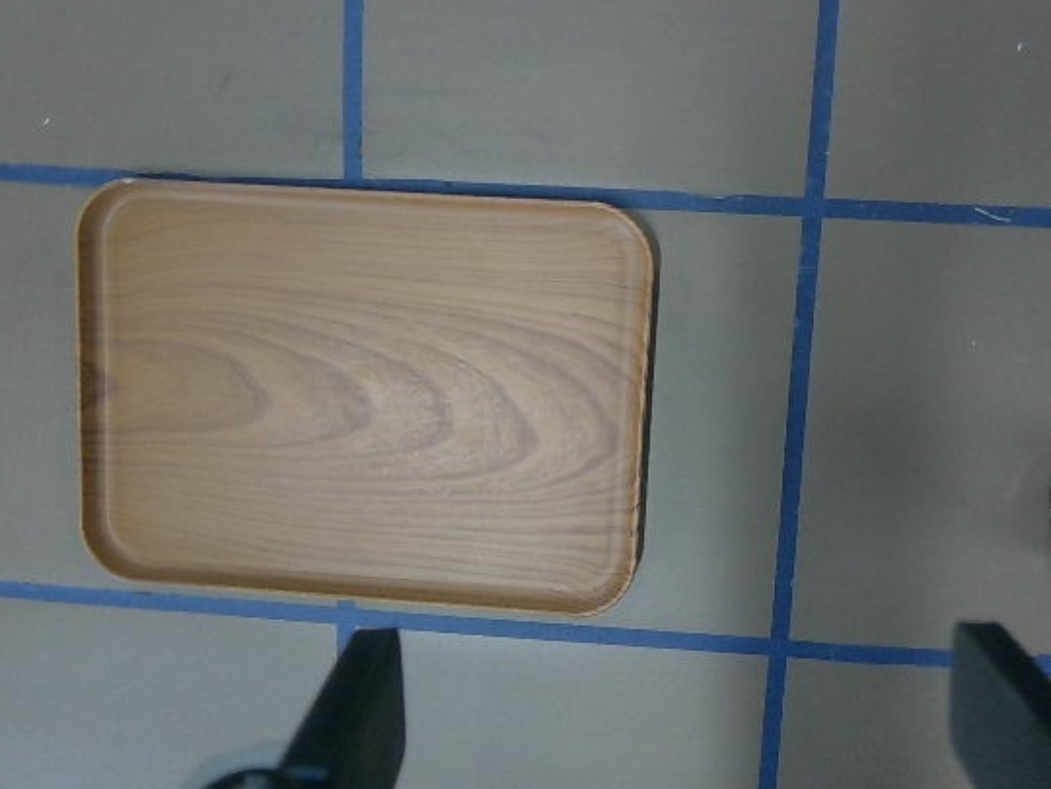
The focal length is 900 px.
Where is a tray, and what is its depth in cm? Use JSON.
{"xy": [368, 394], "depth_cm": 49.5}
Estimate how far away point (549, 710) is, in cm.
51.1
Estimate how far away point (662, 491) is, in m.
0.492
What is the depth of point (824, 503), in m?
0.488
